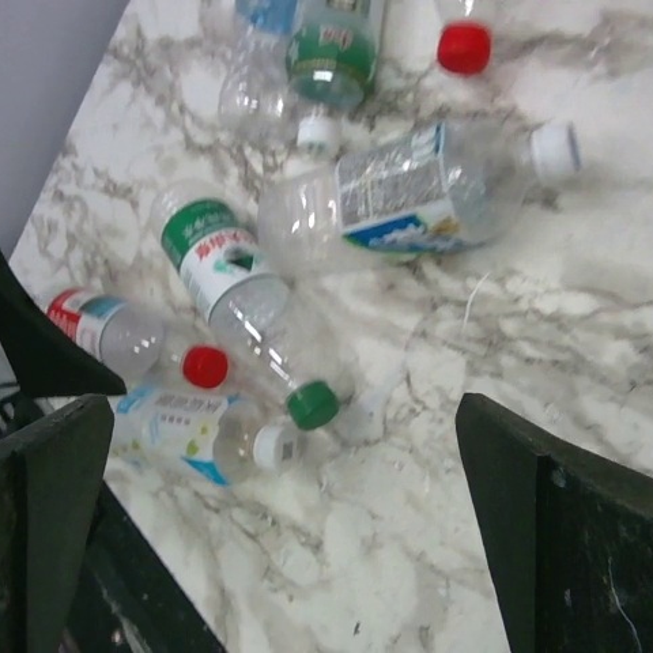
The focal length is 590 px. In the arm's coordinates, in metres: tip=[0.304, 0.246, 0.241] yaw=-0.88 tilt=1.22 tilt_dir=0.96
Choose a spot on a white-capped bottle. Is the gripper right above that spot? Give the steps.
White-capped bottle: at (421, 196)
Going straight down, the gripper lands at: (532, 444)
Gap right in the picture ≈ -0.027 m
Gap up in the picture ≈ 0.132 m
Picture right, in the arm's axes = (cos(yaw), sin(yaw)) = (cos(-0.88), sin(-0.88)) = (0.637, -0.771)
Picture up, in the arm's axes = (-sin(yaw), cos(yaw)) = (0.771, 0.637)
Move = gap right * picture right + gap up * picture up = -0.027 * (0.637, -0.771) + 0.132 * (0.771, 0.637) = (0.085, 0.105) m
Target = tip + move = (0.304, 0.246) + (0.085, 0.105) = (0.389, 0.351) m
Distance to move = sqrt(0.085^2 + 0.105^2) = 0.135 m
Lined up (within 0.02 m)? 0.135 >= 0.02, so no
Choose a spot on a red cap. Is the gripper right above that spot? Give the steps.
Red cap: at (465, 37)
Going straight down, the gripper lands at: (532, 444)
Gap right in the picture ≈ 0.000 m
Gap up in the picture ≈ 0.234 m
Picture right, in the arm's axes = (cos(yaw), sin(yaw)) = (cos(-0.88), sin(-0.88)) = (0.637, -0.771)
Picture up, in the arm's axes = (-sin(yaw), cos(yaw)) = (0.771, 0.637)
Move = gap right * picture right + gap up * picture up = 0.000 * (0.637, -0.771) + 0.234 * (0.771, 0.637) = (0.180, 0.149) m
Target = tip + move = (0.304, 0.246) + (0.180, 0.149) = (0.484, 0.395) m
Distance to move = sqrt(0.180^2 + 0.149^2) = 0.234 m
Lined up (within 0.02 m)? 0.234 >= 0.02, so no
